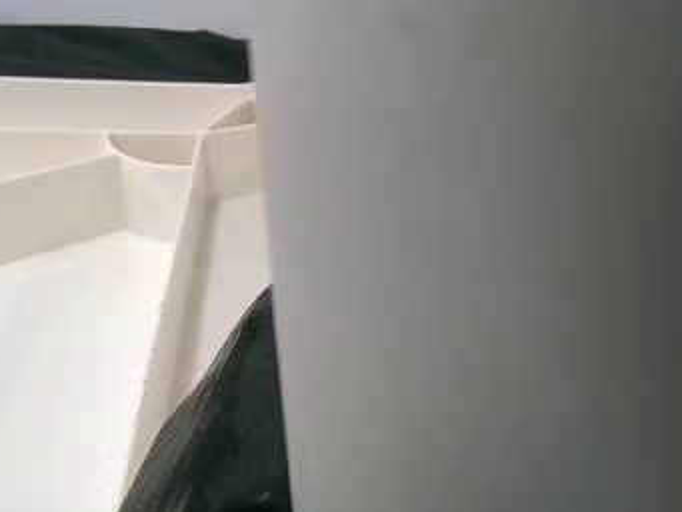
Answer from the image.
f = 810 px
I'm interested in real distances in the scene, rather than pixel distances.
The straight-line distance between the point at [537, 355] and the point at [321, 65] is 24 mm.
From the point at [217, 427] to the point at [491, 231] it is 31 mm.
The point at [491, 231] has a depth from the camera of 49 mm.
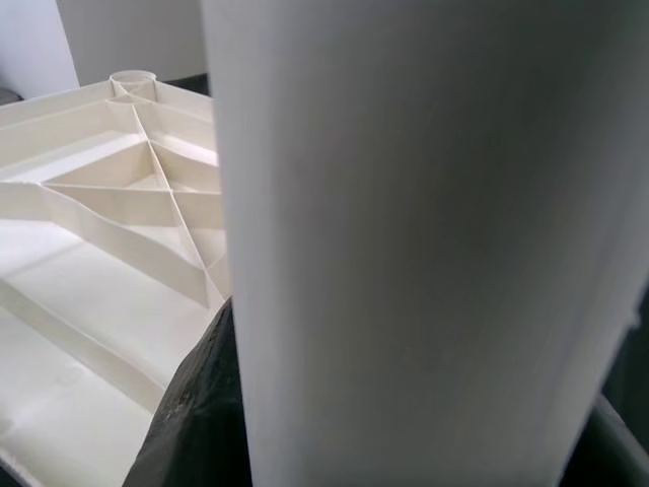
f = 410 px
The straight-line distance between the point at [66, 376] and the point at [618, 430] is 228 mm.
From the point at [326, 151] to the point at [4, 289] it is 268 mm.
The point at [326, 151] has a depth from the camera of 50 mm.
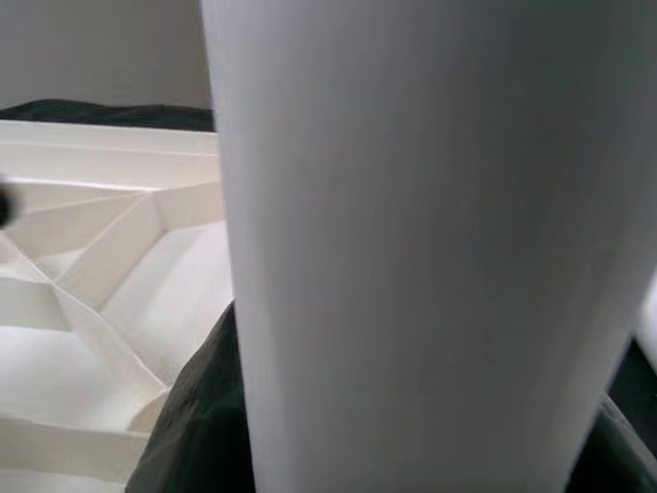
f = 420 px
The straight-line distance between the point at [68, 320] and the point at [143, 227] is 96 mm.
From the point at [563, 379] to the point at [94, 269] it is 298 mm.
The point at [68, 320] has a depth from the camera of 258 mm.
